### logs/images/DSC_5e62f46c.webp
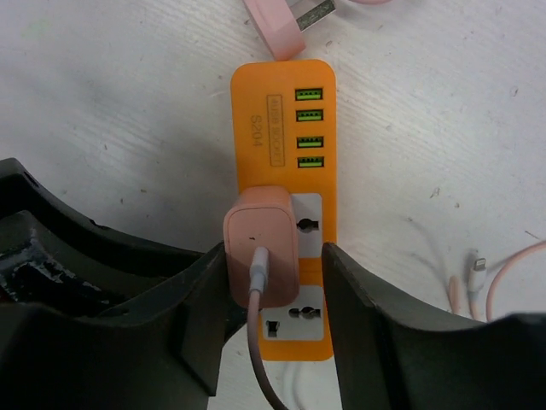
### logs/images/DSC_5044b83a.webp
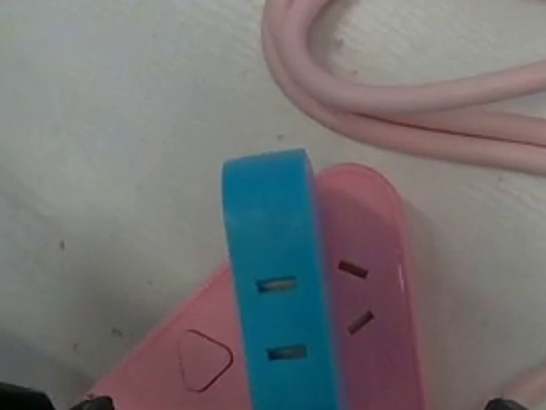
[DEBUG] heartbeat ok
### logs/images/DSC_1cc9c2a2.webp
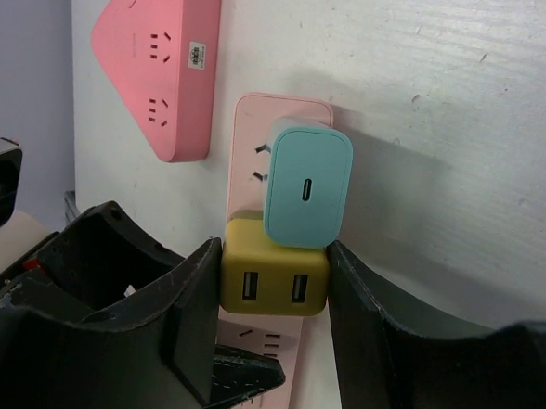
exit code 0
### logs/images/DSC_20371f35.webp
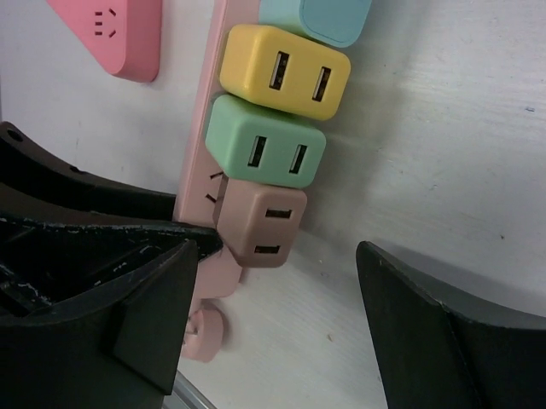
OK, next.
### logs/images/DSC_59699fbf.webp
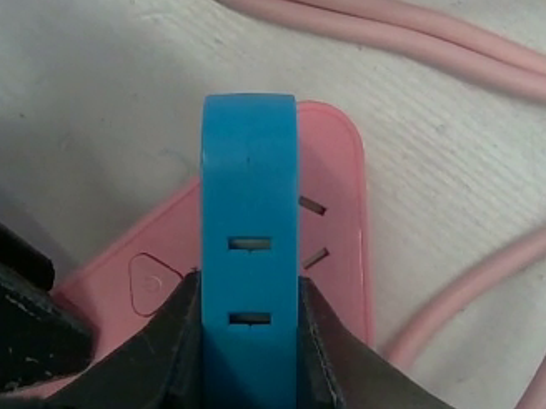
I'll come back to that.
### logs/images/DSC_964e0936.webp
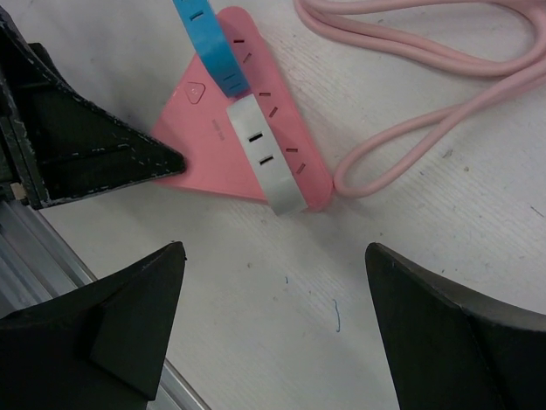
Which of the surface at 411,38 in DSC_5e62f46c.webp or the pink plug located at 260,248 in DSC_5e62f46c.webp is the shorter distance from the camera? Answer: The pink plug located at 260,248 in DSC_5e62f46c.webp
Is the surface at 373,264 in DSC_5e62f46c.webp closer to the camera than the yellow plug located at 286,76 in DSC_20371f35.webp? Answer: Nope
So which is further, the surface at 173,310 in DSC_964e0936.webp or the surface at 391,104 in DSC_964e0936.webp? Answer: The surface at 391,104 in DSC_964e0936.webp
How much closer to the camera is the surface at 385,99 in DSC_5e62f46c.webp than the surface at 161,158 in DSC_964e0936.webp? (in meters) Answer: 0.035 m
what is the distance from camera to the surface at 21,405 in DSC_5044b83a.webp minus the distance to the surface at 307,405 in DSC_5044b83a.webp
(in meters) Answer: 0.061 m
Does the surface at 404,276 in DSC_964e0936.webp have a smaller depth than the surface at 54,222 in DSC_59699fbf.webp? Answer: Yep
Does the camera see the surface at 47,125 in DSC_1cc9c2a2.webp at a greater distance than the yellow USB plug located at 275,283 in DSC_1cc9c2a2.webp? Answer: Yep
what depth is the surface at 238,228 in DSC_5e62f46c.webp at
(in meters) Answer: 0.126 m
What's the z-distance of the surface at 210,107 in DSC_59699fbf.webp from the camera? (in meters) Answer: 0.112 m
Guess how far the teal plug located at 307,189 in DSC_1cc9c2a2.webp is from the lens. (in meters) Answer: 0.127 m
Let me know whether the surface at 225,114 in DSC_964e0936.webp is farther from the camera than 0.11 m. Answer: Yep
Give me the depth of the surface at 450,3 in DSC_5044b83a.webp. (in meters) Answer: 0.223 m
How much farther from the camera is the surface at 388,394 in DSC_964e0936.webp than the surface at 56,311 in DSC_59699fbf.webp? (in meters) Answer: 0.084 m
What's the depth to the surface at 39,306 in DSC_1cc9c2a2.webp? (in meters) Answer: 0.144 m
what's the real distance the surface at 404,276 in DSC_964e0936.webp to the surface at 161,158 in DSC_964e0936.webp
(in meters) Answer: 0.164 m
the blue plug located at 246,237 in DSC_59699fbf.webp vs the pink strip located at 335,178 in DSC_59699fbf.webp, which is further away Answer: The pink strip
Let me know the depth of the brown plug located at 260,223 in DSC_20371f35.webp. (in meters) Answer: 0.138 m
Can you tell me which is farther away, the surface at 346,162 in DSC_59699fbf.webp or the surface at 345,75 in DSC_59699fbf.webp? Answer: The surface at 345,75 in DSC_59699fbf.webp
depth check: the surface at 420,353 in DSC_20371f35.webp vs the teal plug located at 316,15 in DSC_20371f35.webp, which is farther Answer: The teal plug located at 316,15 in DSC_20371f35.webp
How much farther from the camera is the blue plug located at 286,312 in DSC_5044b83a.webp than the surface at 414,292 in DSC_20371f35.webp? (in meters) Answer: 0.055 m
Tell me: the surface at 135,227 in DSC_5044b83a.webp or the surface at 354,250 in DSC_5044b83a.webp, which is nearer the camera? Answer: The surface at 354,250 in DSC_5044b83a.webp
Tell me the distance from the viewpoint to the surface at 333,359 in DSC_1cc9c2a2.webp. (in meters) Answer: 0.197 m
